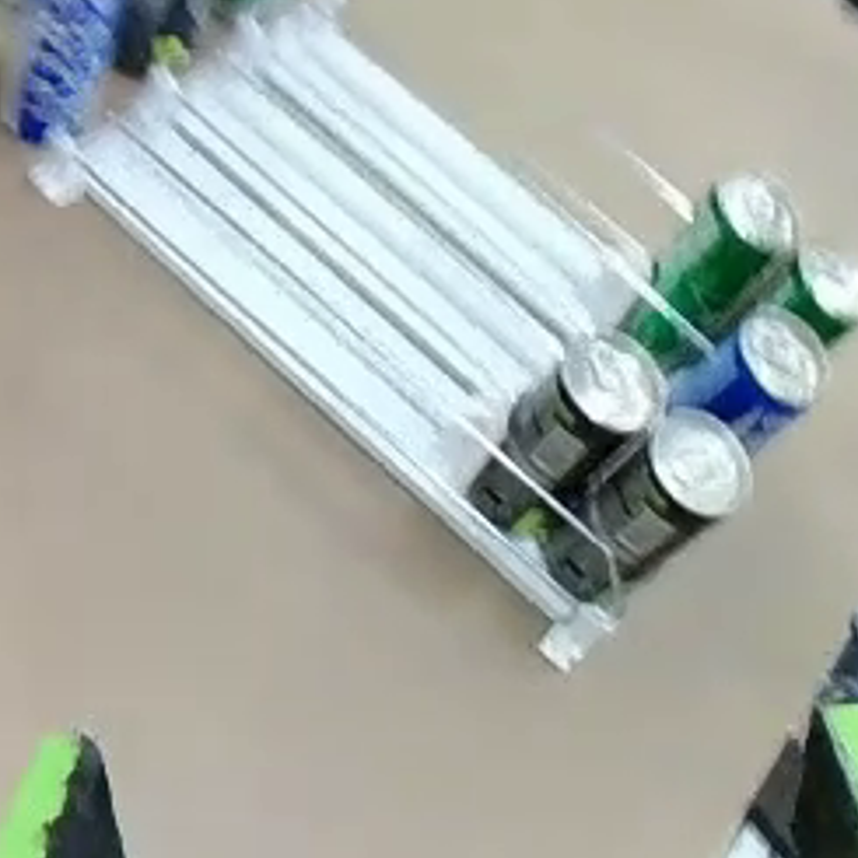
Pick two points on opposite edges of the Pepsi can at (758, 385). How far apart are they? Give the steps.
Actual size ~ 4.8 cm
Edges: (721, 344), (789, 420)
Apparent size = sqrt((789 - 721)**2 + (420 - 344)**2) = 102 px
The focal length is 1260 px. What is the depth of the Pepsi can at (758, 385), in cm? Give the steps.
Distance = focal length * actual size / apparent size = 1260 * 4.8 / 102 = 59.3 cm
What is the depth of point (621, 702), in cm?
63.1
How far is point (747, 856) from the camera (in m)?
0.774
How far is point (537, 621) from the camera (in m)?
0.637
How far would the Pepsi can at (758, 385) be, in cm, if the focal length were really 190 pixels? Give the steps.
Distance = focal length * actual size / apparent size = 190 * 4.8 / 102 = 8.9 cm
